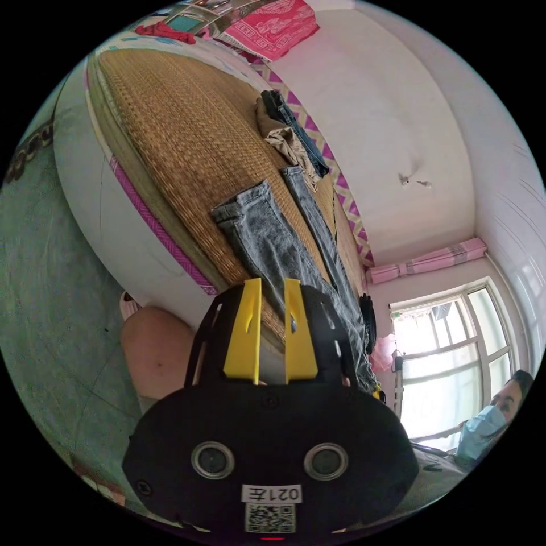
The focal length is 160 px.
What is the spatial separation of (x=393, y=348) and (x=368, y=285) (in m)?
1.369

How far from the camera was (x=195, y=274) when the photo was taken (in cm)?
19.6

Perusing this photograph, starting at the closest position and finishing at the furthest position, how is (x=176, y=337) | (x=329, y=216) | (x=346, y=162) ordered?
(x=176, y=337) < (x=329, y=216) < (x=346, y=162)

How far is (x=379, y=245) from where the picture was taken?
2405 millimetres

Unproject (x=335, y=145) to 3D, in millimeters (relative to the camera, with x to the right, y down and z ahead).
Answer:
(840, -1814, 1665)

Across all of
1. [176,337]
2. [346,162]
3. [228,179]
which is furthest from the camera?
[346,162]

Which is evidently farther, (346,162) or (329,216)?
(346,162)

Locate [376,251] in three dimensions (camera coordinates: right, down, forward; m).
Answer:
(1.811, -0.481, 2.494)

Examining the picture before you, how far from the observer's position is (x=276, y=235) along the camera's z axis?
0.297 meters

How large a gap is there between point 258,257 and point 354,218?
8.403 feet

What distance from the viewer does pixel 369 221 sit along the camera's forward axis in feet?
7.281

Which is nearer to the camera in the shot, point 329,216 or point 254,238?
point 254,238

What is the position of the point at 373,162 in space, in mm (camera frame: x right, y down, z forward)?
(1384, -1595, 1625)

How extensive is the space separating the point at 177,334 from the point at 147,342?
7.9 centimetres

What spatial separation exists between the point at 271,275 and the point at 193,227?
0.468ft

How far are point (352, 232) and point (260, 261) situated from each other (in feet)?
8.279

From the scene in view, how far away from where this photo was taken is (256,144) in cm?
35.5

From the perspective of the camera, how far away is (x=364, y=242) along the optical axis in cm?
247.1

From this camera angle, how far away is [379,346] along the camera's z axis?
144.5 centimetres

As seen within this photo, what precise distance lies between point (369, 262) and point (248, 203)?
304.0cm

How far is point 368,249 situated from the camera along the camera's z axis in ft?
8.330

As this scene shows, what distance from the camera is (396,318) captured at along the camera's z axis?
2001 mm

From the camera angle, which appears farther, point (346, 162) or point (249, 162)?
point (346, 162)
